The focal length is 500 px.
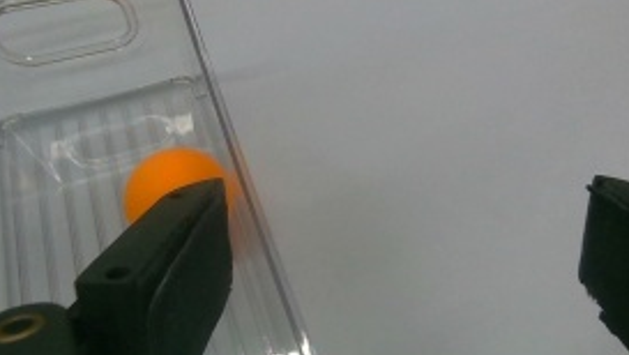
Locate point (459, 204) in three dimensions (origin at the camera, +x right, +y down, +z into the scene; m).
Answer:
(0.068, 0.012, 0.228)

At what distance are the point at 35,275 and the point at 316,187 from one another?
120mm

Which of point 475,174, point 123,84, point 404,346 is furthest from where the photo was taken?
point 123,84

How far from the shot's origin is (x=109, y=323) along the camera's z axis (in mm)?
67

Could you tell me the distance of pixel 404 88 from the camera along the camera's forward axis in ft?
0.862

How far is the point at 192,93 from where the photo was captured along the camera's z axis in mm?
259

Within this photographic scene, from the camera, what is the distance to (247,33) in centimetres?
28.1

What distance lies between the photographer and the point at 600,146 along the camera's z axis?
24.6 cm

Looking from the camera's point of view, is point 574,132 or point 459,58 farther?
point 459,58

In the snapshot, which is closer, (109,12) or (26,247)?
(26,247)

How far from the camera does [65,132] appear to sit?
0.245 meters

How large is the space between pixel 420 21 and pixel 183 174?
172 mm

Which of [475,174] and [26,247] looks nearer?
[26,247]

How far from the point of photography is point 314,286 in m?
0.207

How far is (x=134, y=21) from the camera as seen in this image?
0.746ft

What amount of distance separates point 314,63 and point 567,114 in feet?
0.455

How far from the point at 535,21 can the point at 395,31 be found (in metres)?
0.088

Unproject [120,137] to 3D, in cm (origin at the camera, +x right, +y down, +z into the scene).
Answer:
(-9.1, -1.9, 24.5)

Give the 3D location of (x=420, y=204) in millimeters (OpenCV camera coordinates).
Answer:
(49, 12, 228)

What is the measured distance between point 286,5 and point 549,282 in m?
0.206

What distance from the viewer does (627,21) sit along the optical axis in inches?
11.56

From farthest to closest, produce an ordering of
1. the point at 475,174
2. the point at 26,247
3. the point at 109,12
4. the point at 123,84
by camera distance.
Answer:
1. the point at 109,12
2. the point at 123,84
3. the point at 475,174
4. the point at 26,247

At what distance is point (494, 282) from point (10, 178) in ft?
0.711
